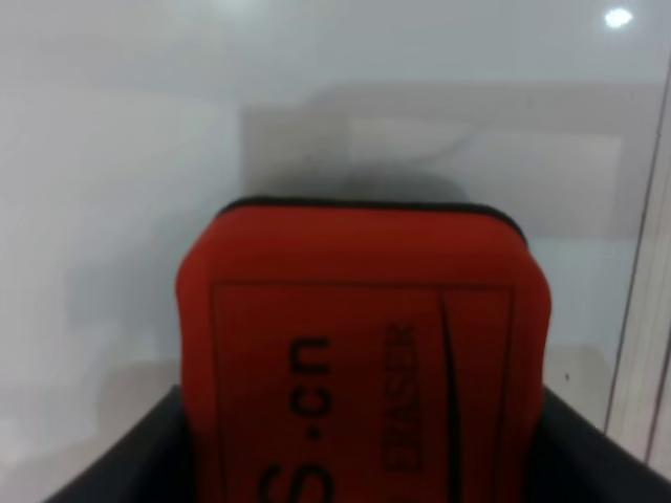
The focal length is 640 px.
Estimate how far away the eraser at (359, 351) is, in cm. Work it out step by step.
Actual size ≈ 5.8 cm
Edge pixels: (182, 351), (543, 351)
Size in pixels = 543 − 182 = 361 px
Distance from the camera = focal length × actual size ÷ size in pixels = 640 × 5.8 ÷ 361 = 10.3 cm
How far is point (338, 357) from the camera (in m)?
0.102
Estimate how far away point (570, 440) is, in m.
0.096
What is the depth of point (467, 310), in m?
0.100
